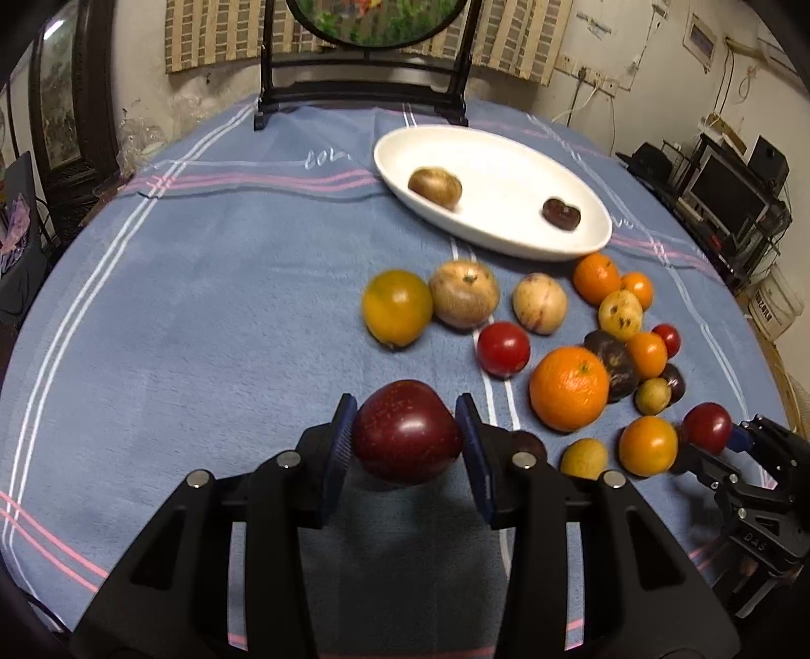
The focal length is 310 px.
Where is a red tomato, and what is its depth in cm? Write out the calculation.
Position in the image: (504, 349)
Edge pixels: (503, 322), (503, 377)
Apparent size = 377 - 322 = 55 px
True size ≈ 3.0 cm
Depth = focal length × true size / apparent size = 310 × 3.0 / 55 = 16.9 cm
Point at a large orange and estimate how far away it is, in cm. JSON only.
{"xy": [569, 383], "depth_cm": 13.4}
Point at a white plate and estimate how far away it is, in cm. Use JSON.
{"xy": [507, 181], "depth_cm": 32.4}
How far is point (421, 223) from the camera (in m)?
0.246
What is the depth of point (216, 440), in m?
0.123
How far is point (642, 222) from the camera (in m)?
0.348
